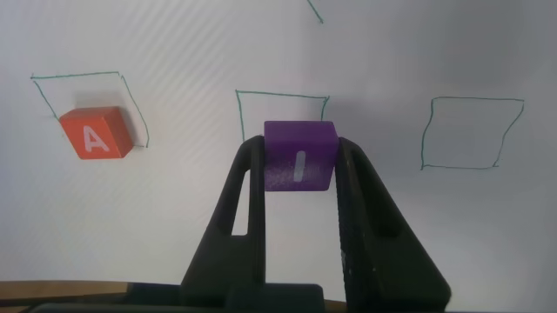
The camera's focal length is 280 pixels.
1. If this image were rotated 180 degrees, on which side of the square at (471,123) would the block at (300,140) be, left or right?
Right.
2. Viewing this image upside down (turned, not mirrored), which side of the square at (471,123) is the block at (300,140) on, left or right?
Right.
